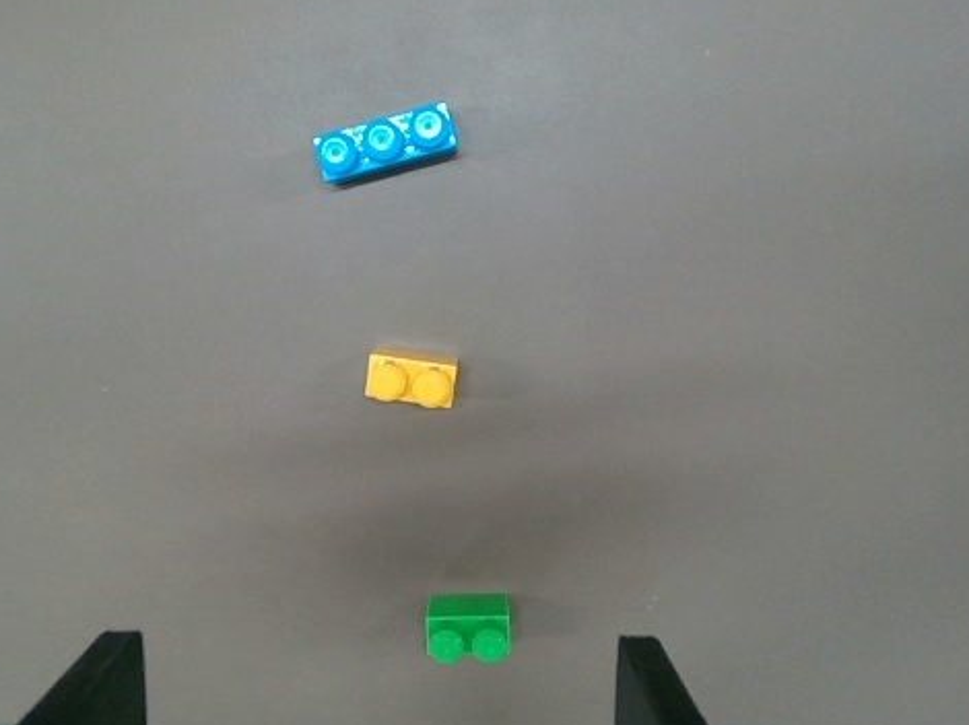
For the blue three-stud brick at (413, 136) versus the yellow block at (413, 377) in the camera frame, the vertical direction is up.
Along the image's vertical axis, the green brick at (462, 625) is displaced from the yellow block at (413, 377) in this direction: down.
